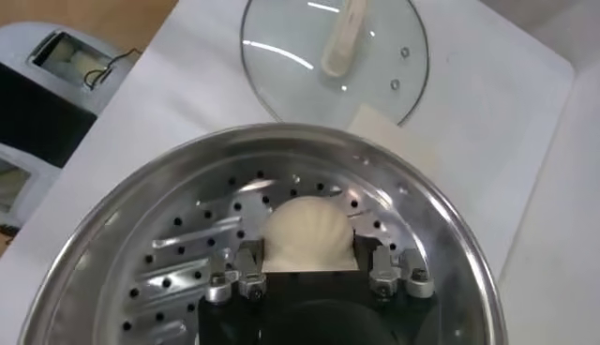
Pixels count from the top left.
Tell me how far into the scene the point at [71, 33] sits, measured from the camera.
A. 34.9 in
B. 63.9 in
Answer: A
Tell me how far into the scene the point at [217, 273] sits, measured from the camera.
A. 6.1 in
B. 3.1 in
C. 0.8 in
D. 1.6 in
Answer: A
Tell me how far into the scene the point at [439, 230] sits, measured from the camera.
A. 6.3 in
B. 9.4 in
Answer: B
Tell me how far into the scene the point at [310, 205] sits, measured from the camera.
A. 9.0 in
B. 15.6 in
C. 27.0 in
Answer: A
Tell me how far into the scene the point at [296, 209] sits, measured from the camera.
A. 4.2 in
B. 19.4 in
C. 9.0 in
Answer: C
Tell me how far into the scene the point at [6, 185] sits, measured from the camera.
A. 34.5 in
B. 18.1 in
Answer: A
